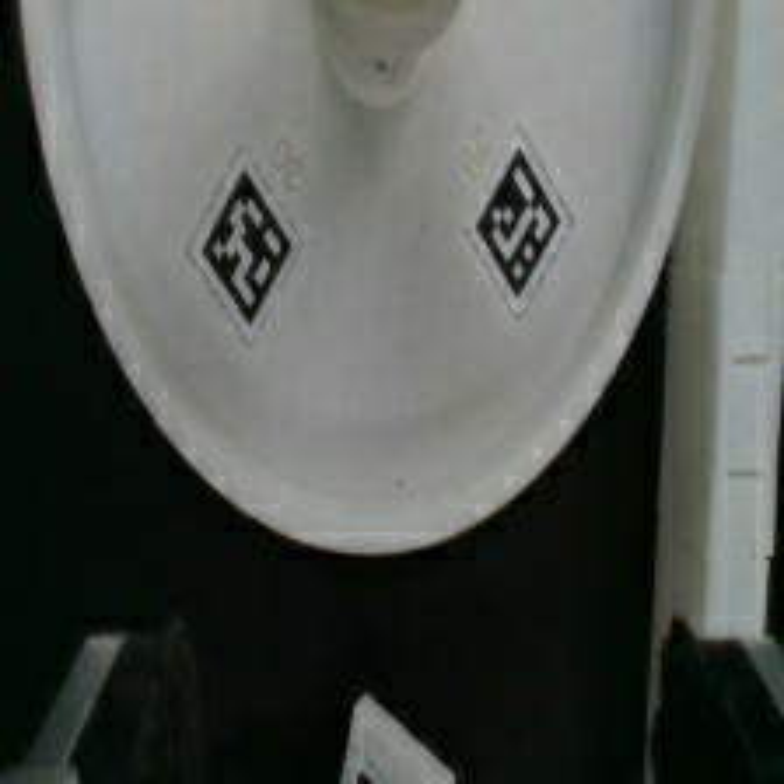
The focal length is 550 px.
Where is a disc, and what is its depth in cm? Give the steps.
Pixel: (369, 330)
Endpoints: (82, 276), (656, 276)
Size in pixels = 656 - 82 = 574 px
Real size ~ 17.4 cm
Distance from the camera = focal length * real size / size in pixels = 550 * 17.4 / 574 = 16.7 cm
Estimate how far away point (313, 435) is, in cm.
18.3
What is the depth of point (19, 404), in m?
0.18
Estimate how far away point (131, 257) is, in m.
0.17
